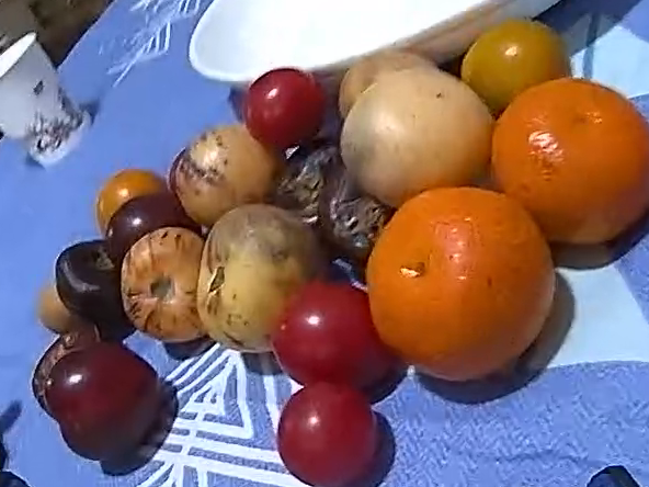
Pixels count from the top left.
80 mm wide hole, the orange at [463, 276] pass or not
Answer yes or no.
yes
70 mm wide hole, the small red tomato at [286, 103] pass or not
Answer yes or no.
yes
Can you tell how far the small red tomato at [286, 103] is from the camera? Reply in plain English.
From the viewpoint of this photo, the small red tomato at [286, 103] is 230 mm away.
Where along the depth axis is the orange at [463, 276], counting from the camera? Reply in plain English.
In camera coordinates, the orange at [463, 276] has a depth of 146 mm.
